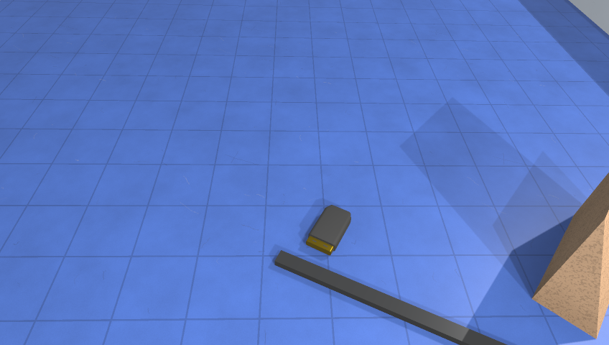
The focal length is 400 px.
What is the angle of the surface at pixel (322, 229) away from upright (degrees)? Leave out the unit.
90
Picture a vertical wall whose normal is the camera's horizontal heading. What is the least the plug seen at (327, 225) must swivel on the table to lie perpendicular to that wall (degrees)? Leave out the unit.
26
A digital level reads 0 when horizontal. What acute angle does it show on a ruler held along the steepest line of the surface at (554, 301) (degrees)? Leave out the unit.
90
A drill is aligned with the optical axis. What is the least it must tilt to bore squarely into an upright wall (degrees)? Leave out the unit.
46
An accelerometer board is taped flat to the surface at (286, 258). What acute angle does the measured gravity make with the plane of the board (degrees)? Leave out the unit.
90
